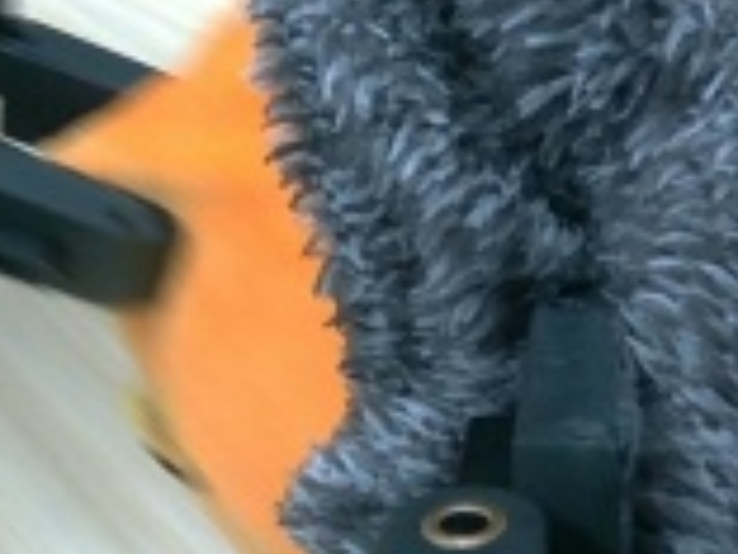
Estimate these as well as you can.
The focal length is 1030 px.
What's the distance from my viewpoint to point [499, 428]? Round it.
9 centimetres
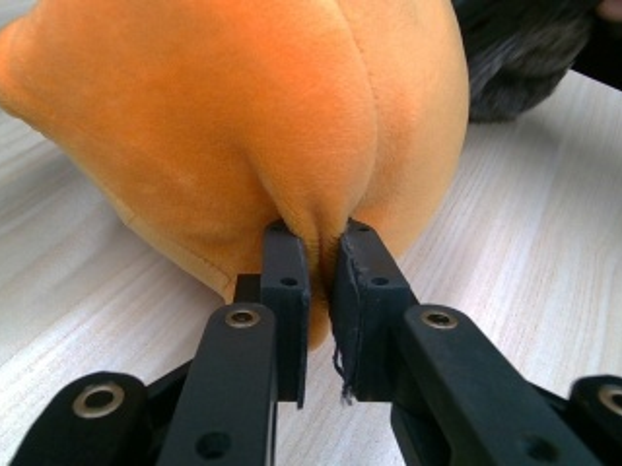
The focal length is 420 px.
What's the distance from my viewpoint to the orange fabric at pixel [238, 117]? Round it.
9 centimetres
